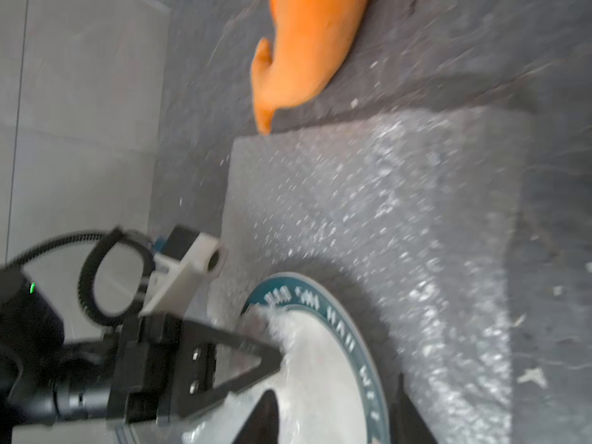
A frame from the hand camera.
Query: Find the difference in distance from the camera, the plate at (x=362, y=366) versus the spot at pixel (x=572, y=156). Report lengths in cm. Number only.
Result: 6.8
Query: How far apart, point to point, are the spot at pixel (x=181, y=369) and the plate at (x=362, y=366) (cm)? Number only.
Result: 13.7
Query: Pick the farther one: the spot at pixel (x=326, y=197) or the spot at pixel (x=92, y=18).
Result: spot at pixel (x=92, y=18)
Query: Which of these two is further from the camera: the spot at pixel (x=267, y=186), the spot at pixel (x=181, y=369)?
Result: spot at pixel (x=267, y=186)
